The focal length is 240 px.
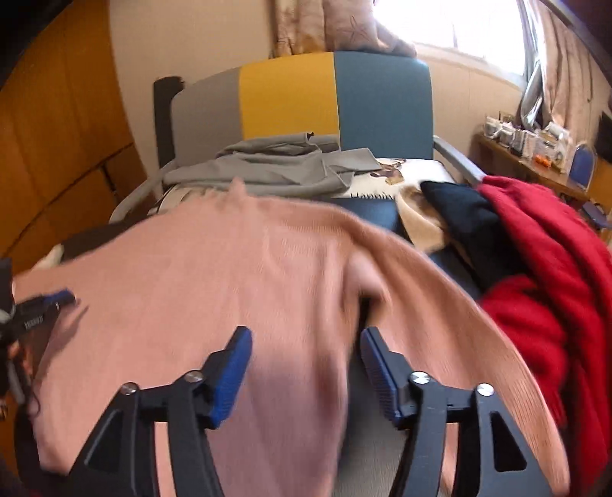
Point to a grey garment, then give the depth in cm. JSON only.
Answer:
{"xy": [275, 168], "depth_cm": 70.5}

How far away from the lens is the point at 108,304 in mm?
272

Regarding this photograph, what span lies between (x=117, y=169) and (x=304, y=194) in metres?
1.19

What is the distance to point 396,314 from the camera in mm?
216

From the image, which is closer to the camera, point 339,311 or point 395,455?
point 395,455

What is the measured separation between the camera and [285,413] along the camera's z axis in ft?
0.56

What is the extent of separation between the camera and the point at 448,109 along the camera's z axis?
799mm

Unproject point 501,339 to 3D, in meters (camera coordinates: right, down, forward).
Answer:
(0.169, 0.061, 0.144)

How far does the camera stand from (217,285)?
0.28 meters

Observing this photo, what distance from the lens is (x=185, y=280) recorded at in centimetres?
29.2

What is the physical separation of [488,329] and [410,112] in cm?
85.2

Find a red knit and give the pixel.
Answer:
(543,260)

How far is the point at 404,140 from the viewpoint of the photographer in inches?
29.01

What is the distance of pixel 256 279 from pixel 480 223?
300 millimetres

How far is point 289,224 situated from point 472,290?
0.883ft

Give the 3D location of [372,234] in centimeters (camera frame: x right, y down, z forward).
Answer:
(8.1, -4.1, 27.6)

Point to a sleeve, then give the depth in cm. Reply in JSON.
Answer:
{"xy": [440, 306], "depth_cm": 20.2}

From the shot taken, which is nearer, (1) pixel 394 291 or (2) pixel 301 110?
(1) pixel 394 291

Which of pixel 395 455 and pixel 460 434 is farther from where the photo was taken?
pixel 395 455

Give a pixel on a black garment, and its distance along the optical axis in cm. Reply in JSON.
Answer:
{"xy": [455, 207], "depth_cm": 28.5}

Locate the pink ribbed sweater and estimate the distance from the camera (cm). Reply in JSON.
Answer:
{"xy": [214, 275], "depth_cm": 29.1}

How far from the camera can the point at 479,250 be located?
248 mm
